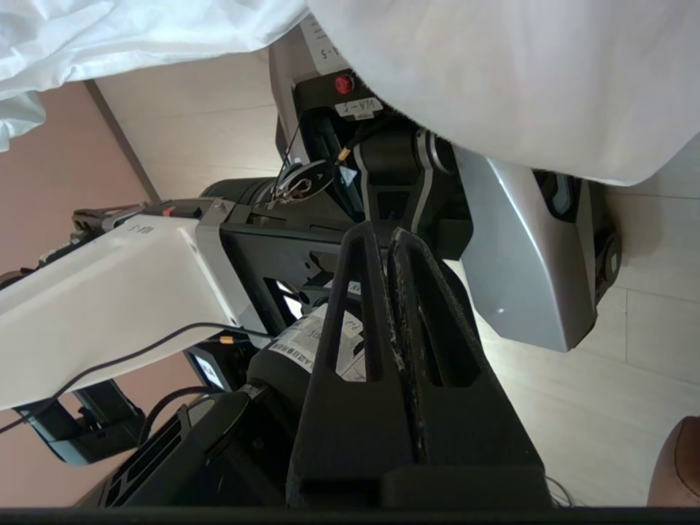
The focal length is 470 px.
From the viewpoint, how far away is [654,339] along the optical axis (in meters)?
0.972

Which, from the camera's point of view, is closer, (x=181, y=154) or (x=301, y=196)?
(x=301, y=196)

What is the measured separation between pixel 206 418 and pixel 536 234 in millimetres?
530

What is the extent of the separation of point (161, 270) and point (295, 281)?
0.179 m

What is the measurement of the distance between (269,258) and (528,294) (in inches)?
19.50

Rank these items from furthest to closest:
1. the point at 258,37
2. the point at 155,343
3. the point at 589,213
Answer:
the point at 589,213
the point at 155,343
the point at 258,37

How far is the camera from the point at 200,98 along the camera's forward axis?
5.176ft

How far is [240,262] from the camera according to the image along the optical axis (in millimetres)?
423

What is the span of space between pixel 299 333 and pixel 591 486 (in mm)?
1535

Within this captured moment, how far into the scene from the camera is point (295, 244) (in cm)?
34.4

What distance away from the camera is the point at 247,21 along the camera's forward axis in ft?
1.128

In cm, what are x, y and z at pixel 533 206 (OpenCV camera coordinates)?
(25.0, -7.7, 63.8)

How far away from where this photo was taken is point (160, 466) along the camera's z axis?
24.9cm

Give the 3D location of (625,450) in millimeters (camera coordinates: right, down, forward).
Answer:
(732, 499, 1239)

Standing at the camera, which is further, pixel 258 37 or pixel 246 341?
pixel 246 341

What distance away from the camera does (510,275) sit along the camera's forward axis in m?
0.739

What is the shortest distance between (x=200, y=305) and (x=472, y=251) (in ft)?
1.504

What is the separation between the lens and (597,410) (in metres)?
1.217

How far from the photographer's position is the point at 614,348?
1058 mm

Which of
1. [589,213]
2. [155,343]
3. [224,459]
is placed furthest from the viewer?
[589,213]

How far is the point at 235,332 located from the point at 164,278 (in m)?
0.105

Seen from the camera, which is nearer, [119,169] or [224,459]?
[224,459]

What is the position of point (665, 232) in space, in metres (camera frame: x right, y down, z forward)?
(0.561, -0.053, 0.828)
